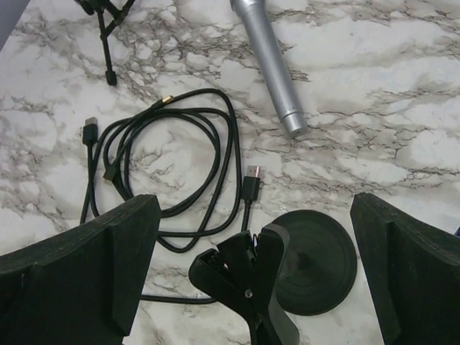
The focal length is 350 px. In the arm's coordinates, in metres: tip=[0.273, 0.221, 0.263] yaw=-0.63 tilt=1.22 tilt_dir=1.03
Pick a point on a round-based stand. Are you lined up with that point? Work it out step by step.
Round-based stand: at (317, 274)
Where the gripper would land if lowered straight down: (317, 246)
Error right in the picture: about -0.002 m
Error up in the picture: about -0.028 m
Picture right, in the arm's axes = (cos(yaw), sin(yaw)) = (cos(-0.63), sin(-0.63)) = (0.808, -0.589)
Picture up, in the arm's axes = (-sin(yaw), cos(yaw)) = (0.589, 0.808)
Move = error right * picture right + error up * picture up = -0.002 * (0.808, -0.589) + (-0.028) * (0.589, 0.808) = (-0.018, -0.021) m
Target = tip + move = (0.273, 0.221) + (-0.018, -0.021) = (0.255, 0.200) m
Length of the move = sqrt((-0.018)^2 + (-0.021)^2) = 0.028 m
Lined up (within 0.02 m)? 0.028 >= 0.02, so no
